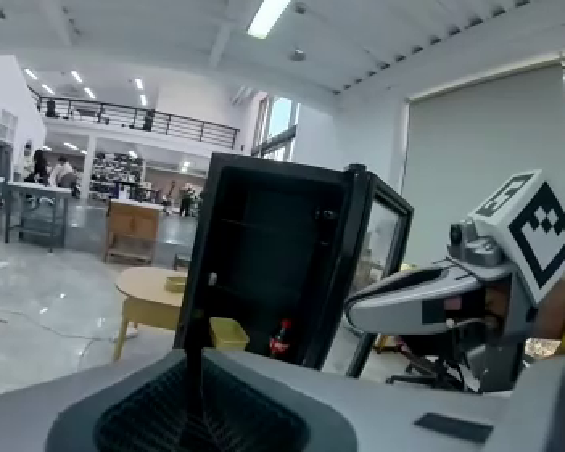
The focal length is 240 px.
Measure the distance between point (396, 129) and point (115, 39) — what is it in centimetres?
346.0

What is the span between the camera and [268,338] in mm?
729

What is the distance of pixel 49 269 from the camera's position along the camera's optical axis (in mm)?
1516

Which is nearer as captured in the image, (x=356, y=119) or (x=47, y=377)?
(x=47, y=377)

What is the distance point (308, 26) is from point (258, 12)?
0.784 m

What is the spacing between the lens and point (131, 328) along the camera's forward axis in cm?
124.8

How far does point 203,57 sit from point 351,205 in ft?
10.198

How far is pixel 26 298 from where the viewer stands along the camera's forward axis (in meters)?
1.008

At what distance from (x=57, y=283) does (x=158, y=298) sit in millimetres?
1311

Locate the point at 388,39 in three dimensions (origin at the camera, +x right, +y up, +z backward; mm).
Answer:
(1186, 1822, -2179)

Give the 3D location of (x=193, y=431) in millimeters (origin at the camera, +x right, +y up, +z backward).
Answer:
(-264, -760, -685)

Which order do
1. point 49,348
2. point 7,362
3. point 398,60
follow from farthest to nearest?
1. point 398,60
2. point 49,348
3. point 7,362

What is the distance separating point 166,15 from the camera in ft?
6.154

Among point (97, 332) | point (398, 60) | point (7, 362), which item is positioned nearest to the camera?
point (7, 362)

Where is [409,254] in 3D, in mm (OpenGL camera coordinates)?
(1271, -275, -2456)

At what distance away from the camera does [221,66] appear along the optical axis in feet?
8.925

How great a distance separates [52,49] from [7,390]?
11.926 feet

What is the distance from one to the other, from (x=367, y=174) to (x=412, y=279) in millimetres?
370

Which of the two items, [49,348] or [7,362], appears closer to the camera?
[7,362]

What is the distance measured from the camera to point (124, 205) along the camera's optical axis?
224.3 centimetres

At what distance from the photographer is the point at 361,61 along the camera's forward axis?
2.656m

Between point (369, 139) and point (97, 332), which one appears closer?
point (97, 332)

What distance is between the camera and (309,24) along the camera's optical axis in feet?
6.986
